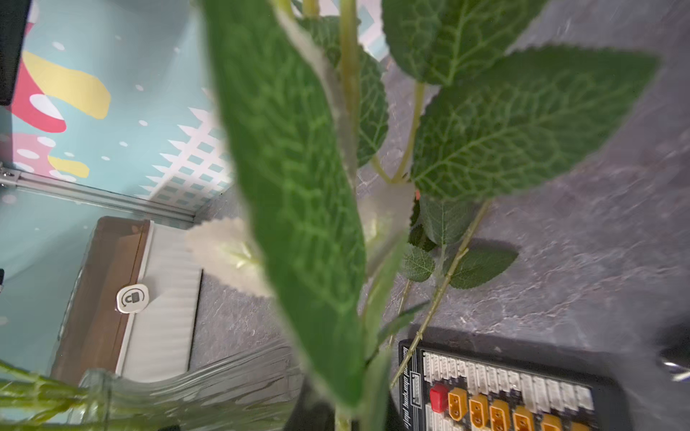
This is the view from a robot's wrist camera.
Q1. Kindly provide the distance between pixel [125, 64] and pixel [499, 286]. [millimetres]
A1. 589 mm

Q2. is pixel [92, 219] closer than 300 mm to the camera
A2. no

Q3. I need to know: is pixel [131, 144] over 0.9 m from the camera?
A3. no

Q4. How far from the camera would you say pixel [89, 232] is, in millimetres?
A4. 652 mm

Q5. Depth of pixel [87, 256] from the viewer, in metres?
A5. 0.490 m

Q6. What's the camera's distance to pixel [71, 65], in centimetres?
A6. 38.6 cm

